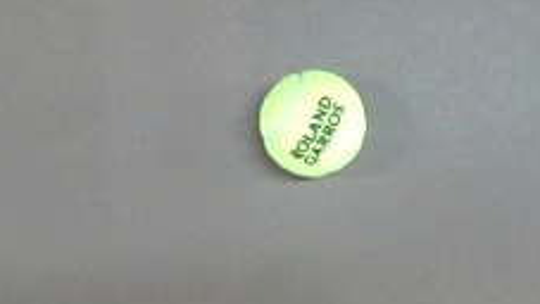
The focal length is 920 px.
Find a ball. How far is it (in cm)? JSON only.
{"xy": [312, 119], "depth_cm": 56.9}
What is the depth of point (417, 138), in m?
0.632
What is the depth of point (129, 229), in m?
0.635
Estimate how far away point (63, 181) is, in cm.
63.2
